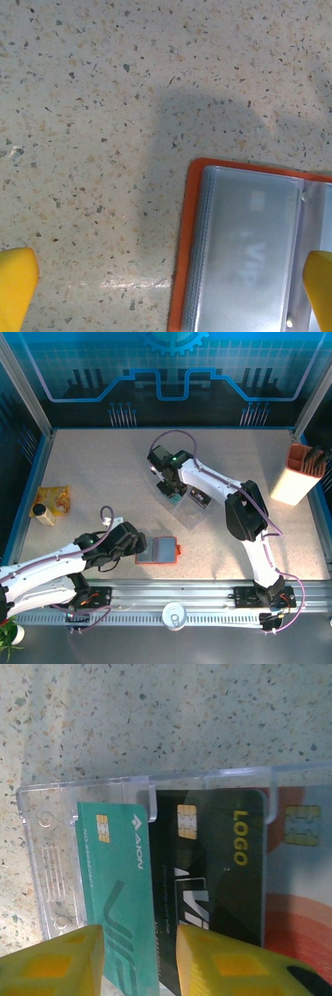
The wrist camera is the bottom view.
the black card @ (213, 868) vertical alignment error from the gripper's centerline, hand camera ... up by 2.6 cm
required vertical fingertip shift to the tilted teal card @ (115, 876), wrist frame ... up by 1.0 cm
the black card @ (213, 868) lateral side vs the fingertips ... right
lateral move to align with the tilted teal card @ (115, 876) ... left by 1.0 cm
